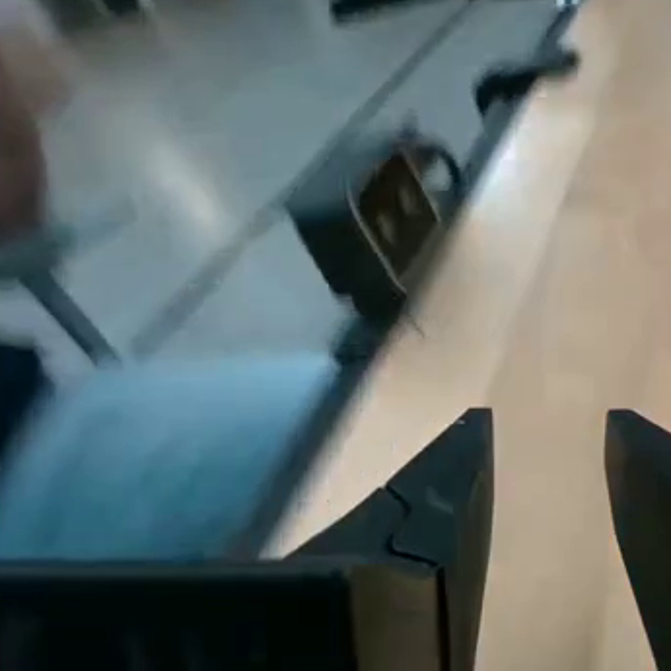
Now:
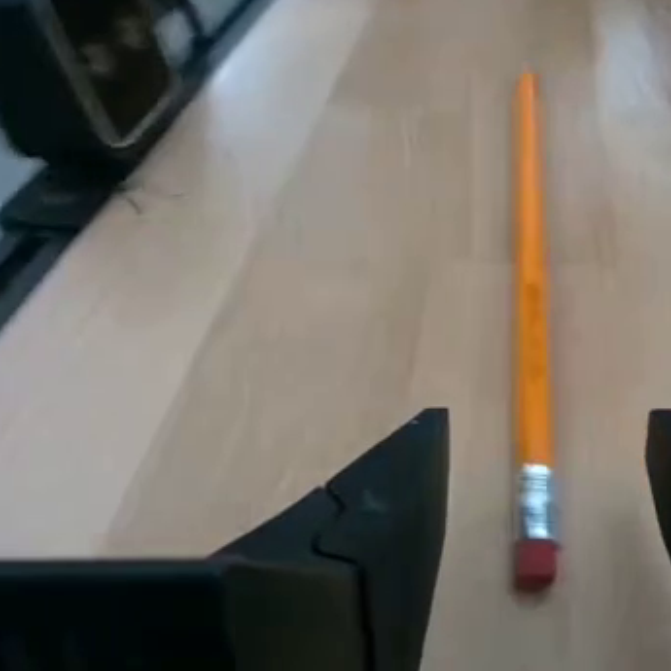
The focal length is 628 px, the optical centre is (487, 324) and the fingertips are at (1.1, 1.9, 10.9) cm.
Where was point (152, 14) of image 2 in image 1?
[421, 174]
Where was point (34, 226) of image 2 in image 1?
[349, 354]
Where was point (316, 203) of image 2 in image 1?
[551, 309]
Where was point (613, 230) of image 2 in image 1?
out of view
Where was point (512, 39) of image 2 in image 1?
out of view
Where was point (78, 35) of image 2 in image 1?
[372, 212]
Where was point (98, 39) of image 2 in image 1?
[384, 210]
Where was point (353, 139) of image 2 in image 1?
[581, 245]
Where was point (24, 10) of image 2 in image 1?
[348, 215]
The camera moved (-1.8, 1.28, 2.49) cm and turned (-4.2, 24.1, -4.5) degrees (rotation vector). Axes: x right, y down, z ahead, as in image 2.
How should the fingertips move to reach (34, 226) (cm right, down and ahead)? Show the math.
In image 1: (349, 354)
Lens distortion: small
With the camera's turn undone = (349, 354) rotated by (4.2, -24.1, 4.5) degrees = (22, 283)
Shift in y = 283 - 226 = 57 px
Pixels from centre = 283 - 324 = -41 px
Depth = (focal length * move down - pixels from centre * move ahead) / shift = (628 * 1.28 - (-41) * 2.49) / 57 = (803.84 - (-102.09)) / 57 = 905.93 / 57 = 15.9 cm
Right of the camera = (x - centre x) * depth / focal length = (34 - 487) * 15.9 / 628 = -11.5 cm
Down from the camera = (y - centre y) * depth / focal length = (226 - 324) * 15.9 / 628 = -2.5 cm
Offset = (right, down, depth) - fingertips = (-11.5, -2.5, 15.9) - (1.1, 1.9, 10.9) = (-12.6, -4.4, 5.0) cm
Would the fingertips close on that exact spot? no
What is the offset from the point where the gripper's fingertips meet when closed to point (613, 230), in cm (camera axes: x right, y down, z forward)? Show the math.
In image 1: out of view, so can't triangulate
Depth by eye: about 17.5 cm
Right of the camera = (x - centre x) * depth / focal length = (613 - 487) * 17.5 / 628 = 3.5 cm
Down from the camera = (y - centre y) * depth / focal length = (230 - 324) * 17.5 / 628 = -2.6 cm
Offset = (right, down, depth) - fingertips = (3.5, -2.6, 17.5) - (1.1, 1.9, 10.9) = (2.4, -4.5, 6.6) cm
Would the fingertips close on that exact spot? no
